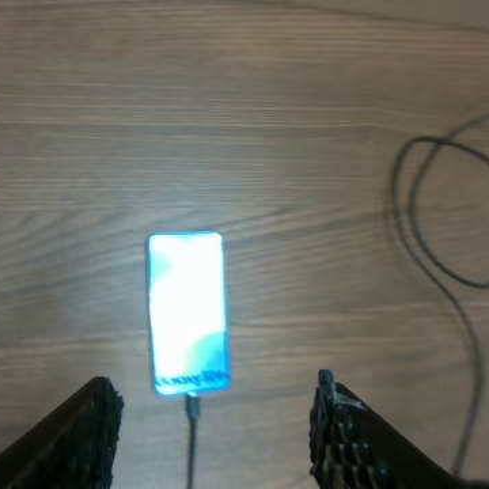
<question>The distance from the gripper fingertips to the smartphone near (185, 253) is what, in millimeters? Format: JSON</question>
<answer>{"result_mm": 358}</answer>
